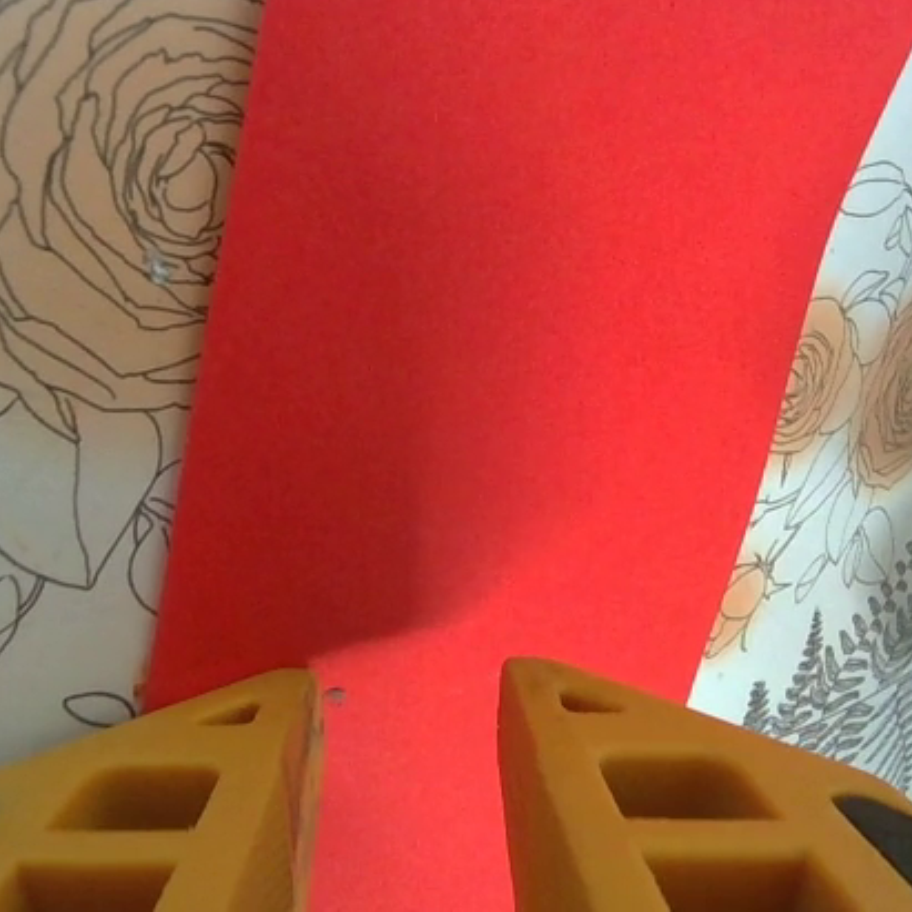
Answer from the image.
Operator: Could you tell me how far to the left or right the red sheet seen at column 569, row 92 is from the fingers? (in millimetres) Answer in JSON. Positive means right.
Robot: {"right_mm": 16}
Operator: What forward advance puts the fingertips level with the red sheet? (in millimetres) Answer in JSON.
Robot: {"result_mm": 24}
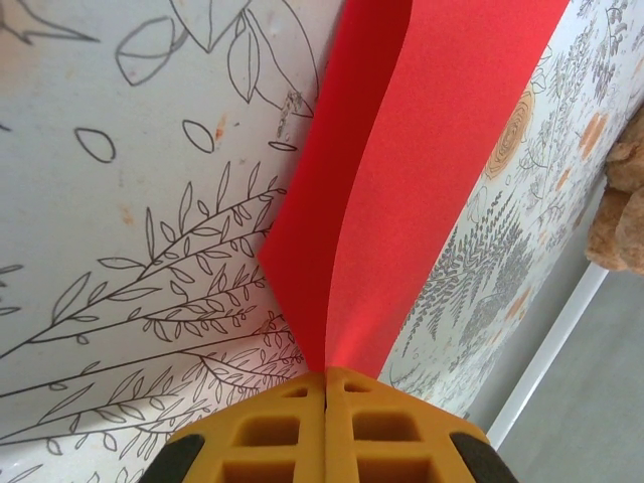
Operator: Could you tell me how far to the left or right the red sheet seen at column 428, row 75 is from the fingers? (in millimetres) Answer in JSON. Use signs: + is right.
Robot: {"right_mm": 25}
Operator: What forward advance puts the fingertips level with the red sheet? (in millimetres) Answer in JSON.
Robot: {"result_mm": 37}
